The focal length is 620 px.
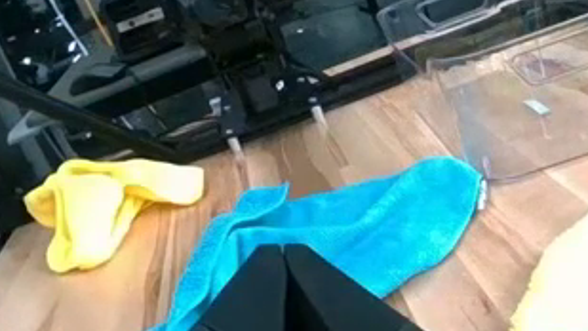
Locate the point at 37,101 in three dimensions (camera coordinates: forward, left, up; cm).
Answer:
(71.4, 31.0, 7.7)

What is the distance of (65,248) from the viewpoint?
0.602 metres

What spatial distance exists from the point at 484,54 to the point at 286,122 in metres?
0.348

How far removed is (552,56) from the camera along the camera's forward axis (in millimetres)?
443

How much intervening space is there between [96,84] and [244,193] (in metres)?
0.611

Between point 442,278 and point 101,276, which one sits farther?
point 101,276

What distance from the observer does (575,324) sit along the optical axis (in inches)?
12.28

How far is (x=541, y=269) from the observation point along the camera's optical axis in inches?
13.88

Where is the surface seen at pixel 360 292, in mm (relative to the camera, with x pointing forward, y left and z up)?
(85, -9, -17)

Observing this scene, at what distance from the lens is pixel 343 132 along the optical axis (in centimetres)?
69.3

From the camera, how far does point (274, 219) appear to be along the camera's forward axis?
20.43 inches

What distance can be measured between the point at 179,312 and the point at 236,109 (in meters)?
0.402

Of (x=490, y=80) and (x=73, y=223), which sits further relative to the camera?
(x=73, y=223)

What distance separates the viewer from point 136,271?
1.804 feet

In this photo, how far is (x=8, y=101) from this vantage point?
0.713m

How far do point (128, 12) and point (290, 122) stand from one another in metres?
0.258

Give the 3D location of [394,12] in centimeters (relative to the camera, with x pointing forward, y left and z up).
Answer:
(62.5, -9.8, 15.2)

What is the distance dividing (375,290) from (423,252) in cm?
4.5

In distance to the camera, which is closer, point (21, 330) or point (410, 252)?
point (410, 252)

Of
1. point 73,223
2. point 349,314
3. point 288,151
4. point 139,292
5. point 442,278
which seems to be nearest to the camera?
point 349,314

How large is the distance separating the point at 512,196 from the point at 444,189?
0.048m

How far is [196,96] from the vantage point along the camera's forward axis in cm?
112.4

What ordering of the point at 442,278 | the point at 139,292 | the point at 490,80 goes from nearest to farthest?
1. the point at 442,278
2. the point at 490,80
3. the point at 139,292
